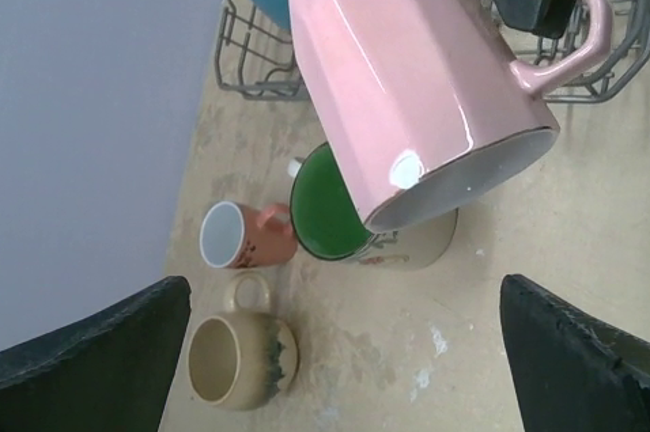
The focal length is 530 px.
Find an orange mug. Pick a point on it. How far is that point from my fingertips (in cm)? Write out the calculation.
Where the fingertips would meet: at (343, 290), depth: about 14.8 cm
Orange mug: at (244, 237), depth: about 51.7 cm
Forward = object depth - fingertip depth = 51.7 - 14.8 = 36.9 cm
Right of the fingertips: about -11.8 cm
Down from the fingertips: about 1.0 cm
Total distance = sqrt(forward^2 + right^2 + down^2) = sqrt(36.9^2 + (-11.8)^2 + 1.0^2) = 38.8 cm
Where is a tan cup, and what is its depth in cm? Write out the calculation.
Location: (244, 356)
Edge pixels: (188, 369), (284, 323)
Span in pixels = sqrt((284 - 188)^2 + (369 - 323)^2) = 106 px
Actual span: about 10.8 cm
Depth = focal length * actual span / span in pixels = 530 * 10.8 / 106 = 54.0 cm
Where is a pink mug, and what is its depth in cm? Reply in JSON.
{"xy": [434, 114], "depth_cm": 17.8}
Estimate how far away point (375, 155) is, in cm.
18.8
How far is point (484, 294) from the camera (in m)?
0.451
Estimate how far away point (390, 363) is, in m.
0.495
